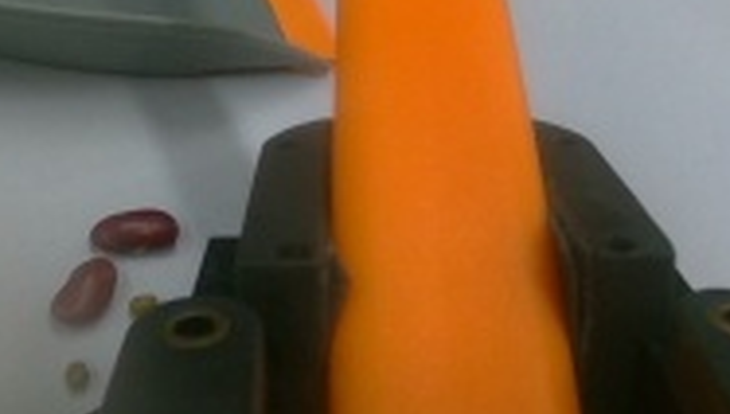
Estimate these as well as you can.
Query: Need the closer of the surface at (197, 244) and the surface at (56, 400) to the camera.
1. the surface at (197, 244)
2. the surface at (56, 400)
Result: 2. the surface at (56, 400)
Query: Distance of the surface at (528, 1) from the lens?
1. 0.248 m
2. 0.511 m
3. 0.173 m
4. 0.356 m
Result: 1. 0.248 m
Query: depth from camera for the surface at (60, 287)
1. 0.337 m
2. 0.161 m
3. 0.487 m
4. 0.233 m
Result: 2. 0.161 m
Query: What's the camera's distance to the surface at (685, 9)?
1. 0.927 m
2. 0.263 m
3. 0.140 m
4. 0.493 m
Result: 2. 0.263 m
